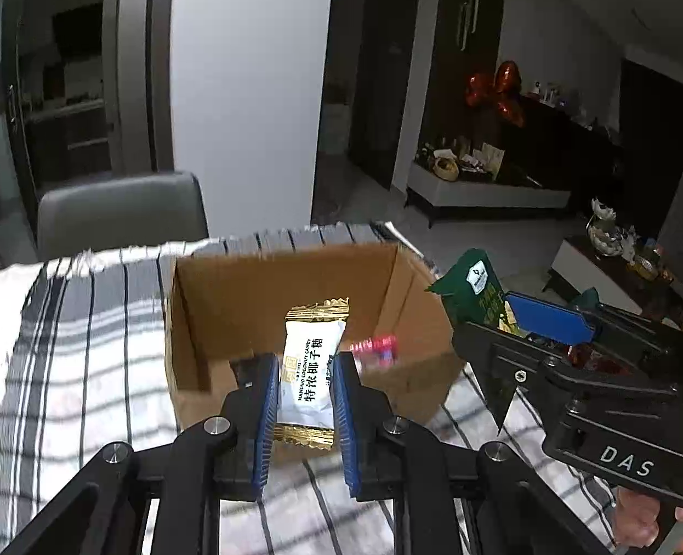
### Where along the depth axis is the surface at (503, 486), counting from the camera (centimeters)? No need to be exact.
6 cm.

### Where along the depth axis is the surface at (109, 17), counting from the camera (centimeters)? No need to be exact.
83 cm.

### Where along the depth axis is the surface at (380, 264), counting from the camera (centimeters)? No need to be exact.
36 cm.

